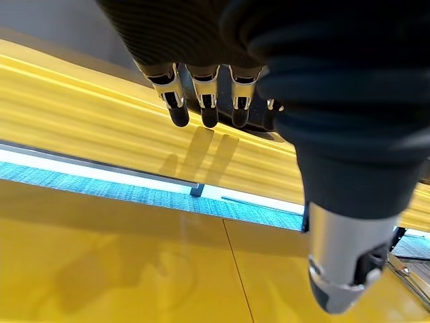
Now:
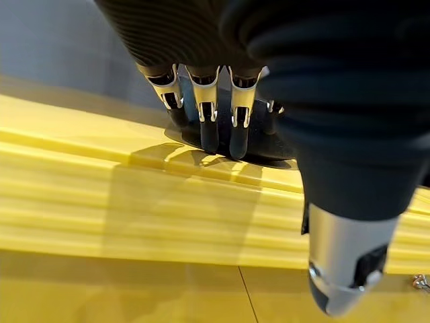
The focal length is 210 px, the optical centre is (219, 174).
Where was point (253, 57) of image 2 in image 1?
on the gripper
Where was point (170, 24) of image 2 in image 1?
on the gripper
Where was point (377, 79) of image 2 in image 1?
on the gripper
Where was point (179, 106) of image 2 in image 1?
on the gripper
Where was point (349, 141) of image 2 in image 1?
on the gripper
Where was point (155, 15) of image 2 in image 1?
on the gripper
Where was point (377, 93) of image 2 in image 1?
on the gripper
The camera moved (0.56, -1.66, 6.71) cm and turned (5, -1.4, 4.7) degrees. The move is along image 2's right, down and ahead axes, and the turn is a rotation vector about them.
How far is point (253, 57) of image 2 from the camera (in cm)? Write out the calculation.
Match in image 1: it moves with the camera, so can't triangulate
Depth by eye ≈ 6.1 cm
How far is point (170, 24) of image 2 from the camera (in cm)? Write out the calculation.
Match in image 1: it moves with the camera, so can't triangulate
Depth by eye ≈ 7.1 cm
